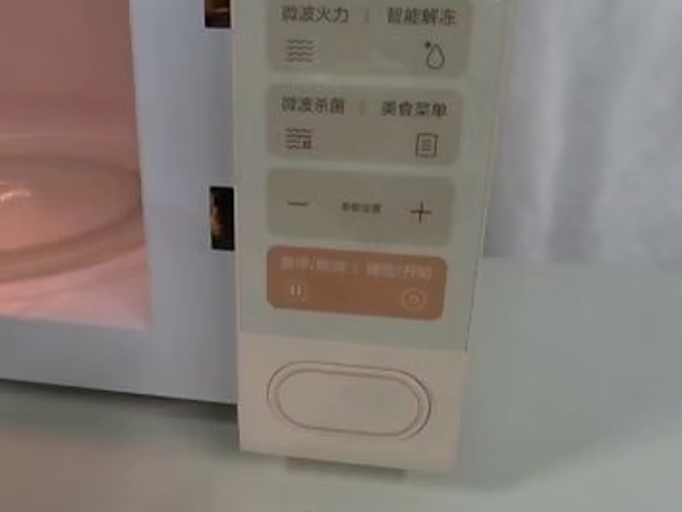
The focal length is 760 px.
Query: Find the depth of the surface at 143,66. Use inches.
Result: about 9.1 in
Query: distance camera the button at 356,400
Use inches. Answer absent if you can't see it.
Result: about 10.6 in
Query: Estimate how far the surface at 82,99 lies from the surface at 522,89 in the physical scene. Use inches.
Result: about 12.4 in
